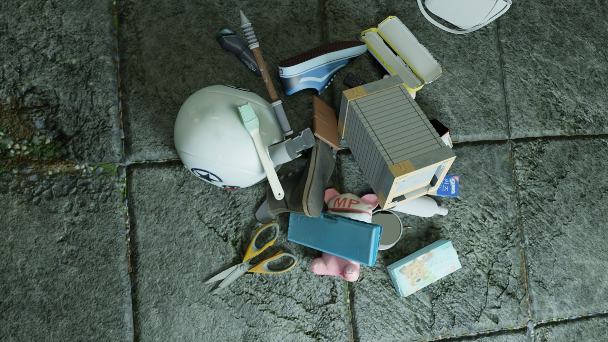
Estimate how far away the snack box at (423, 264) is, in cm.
109.0
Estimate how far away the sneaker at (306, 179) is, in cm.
102.1
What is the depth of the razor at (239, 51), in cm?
104.5
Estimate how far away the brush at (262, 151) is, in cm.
90.7
